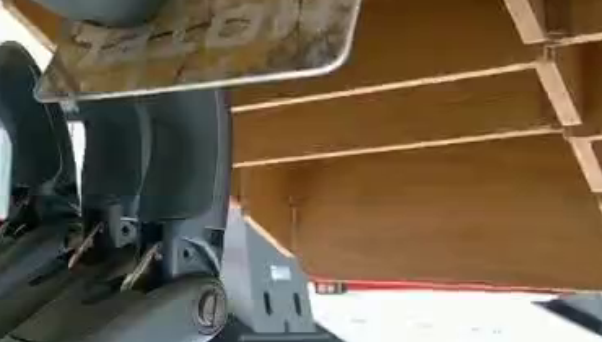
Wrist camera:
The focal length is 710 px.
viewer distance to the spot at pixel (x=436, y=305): 7.848 meters.
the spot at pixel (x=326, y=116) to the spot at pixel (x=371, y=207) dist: 0.056 meters.
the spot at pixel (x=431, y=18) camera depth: 0.153 meters.
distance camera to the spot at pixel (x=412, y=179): 0.229 meters.
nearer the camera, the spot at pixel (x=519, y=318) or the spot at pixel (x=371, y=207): The spot at pixel (x=371, y=207).
